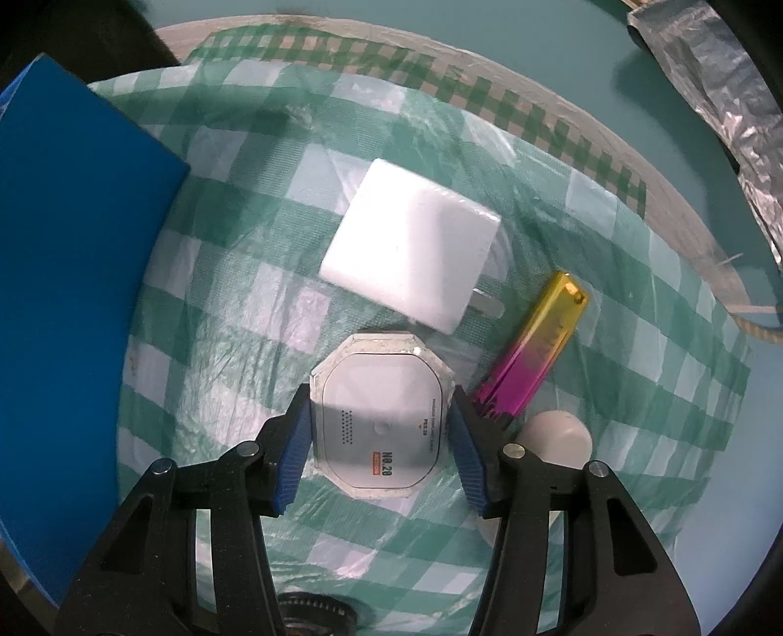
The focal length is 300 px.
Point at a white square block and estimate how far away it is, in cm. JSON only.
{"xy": [411, 243], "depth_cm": 9.5}
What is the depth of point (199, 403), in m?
0.122
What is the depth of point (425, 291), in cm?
9.6
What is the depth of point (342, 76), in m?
0.116
